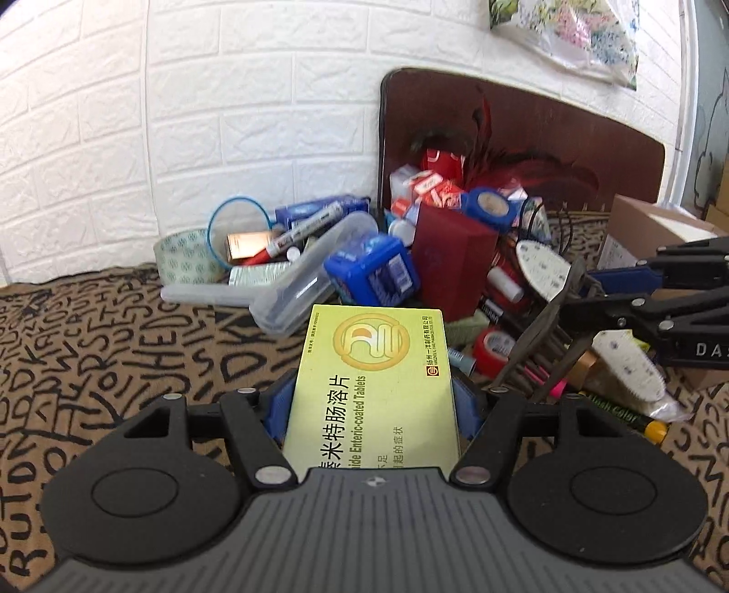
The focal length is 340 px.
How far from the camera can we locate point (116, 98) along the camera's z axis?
0.287 metres

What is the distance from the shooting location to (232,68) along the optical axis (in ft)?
1.092

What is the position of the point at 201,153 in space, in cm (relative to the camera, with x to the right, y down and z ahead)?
(-22.5, -18.1, 37.5)

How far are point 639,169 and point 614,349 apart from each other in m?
0.747

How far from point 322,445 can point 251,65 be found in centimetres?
43.4

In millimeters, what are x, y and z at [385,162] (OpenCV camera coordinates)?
(16, -185, 459)

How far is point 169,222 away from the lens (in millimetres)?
402

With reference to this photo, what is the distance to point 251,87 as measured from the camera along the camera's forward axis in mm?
357

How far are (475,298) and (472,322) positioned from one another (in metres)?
0.022

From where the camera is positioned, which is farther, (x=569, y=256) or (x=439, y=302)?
(x=569, y=256)

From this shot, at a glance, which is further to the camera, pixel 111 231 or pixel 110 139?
pixel 111 231

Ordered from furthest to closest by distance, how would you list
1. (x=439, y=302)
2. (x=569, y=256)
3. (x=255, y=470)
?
(x=569, y=256), (x=439, y=302), (x=255, y=470)

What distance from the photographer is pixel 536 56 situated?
1.473ft

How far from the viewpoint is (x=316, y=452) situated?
10.9cm

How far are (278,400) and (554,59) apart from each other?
67.8cm

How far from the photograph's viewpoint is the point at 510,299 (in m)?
0.320

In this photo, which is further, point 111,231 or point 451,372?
point 111,231

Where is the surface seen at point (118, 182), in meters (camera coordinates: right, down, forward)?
(-0.345, -0.148, 0.344)

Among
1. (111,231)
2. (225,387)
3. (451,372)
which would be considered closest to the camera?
(451,372)

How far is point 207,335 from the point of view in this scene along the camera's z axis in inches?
11.08

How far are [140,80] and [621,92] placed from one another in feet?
3.129

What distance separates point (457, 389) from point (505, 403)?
0.035m

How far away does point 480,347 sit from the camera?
0.878ft
